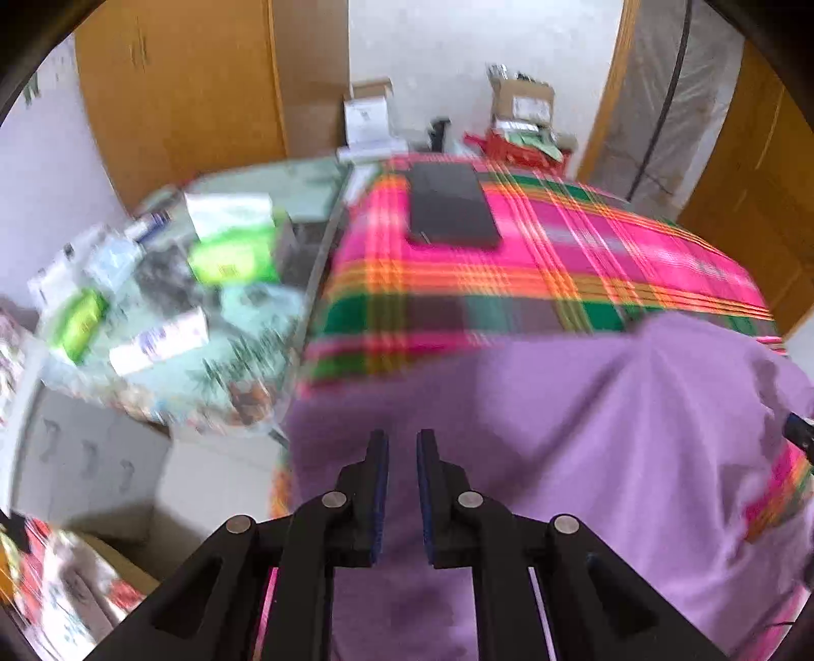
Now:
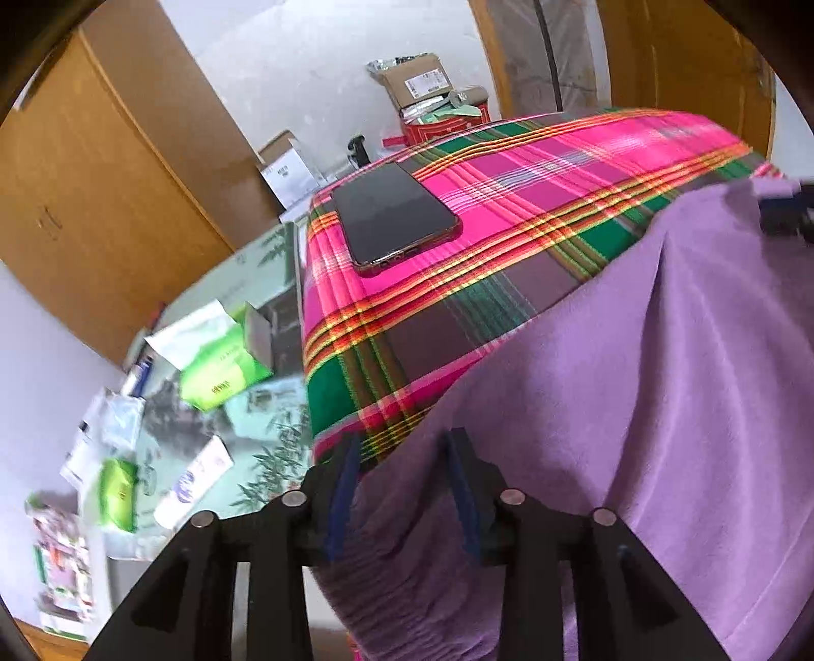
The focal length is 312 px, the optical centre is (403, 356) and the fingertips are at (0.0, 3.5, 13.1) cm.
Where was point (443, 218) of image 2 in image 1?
[489, 233]
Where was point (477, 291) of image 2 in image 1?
[490, 303]
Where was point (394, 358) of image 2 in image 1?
[409, 316]
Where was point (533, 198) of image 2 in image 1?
[563, 256]
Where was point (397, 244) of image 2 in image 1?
[445, 233]
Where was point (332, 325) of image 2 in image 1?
[374, 267]
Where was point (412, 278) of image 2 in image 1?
[445, 267]
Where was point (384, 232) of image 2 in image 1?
[436, 216]
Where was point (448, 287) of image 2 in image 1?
[470, 288]
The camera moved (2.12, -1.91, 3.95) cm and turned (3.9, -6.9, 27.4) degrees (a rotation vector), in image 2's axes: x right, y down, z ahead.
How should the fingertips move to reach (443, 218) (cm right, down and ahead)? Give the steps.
In image 1: (489, 233)
Lens distortion: small
With the camera's turn undone = (489, 233) rotated by (-3.9, 6.9, -27.4) degrees = (464, 219)
Shift in x = 464 - 443 = 21 px
Pixels from centre = 464 - 403 = 61 px
Depth = (focal length * move right - pixels from centre * move ahead) / shift = (312 * 2.12 - 61 * 3.95) / 21 = (661.44 - 240.95) / 21 = 420.49 / 21 = 20.0 cm
Right of the camera ~ 2.8 cm
Down from the camera ~ -9.5 cm
From the fingertips = (right, down, depth) - fingertips = (2.8, -9.5, 20.0) - (0.0, 3.5, 13.1) = (2.8, -13.0, 6.9) cm
Would the fingertips close on that exact spot? no
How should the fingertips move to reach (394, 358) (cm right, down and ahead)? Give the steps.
In image 1: (409, 316)
Lens distortion: small
With the camera's turn undone = (409, 316) rotated by (-3.9, 6.9, -27.4) degrees = (431, 329)
Shift in x = 431 - 394 = 37 px
Pixels from centre = 431 - 403 = 28 px
Depth = (focal length * move right - pixels from centre * move ahead) / shift = (312 * 2.12 - 28 * 3.95) / 37 = (661.44 - 110.6) / 37 = 550.84 / 37 = 14.9 cm
Right of the camera = (x - centre x) * depth / focal length = (394 - 403) * 14.9 / 312 = -0.4 cm
Down from the camera = (y - centre y) * depth / focal length = (358 - 356) * 14.9 / 312 = 0.1 cm
From the fingertips = (right, down, depth) - fingertips = (-0.4, 0.1, 14.9) - (0.0, 3.5, 13.1) = (-0.4, -3.4, 1.8) cm
Would the fingertips close on that exact spot? no
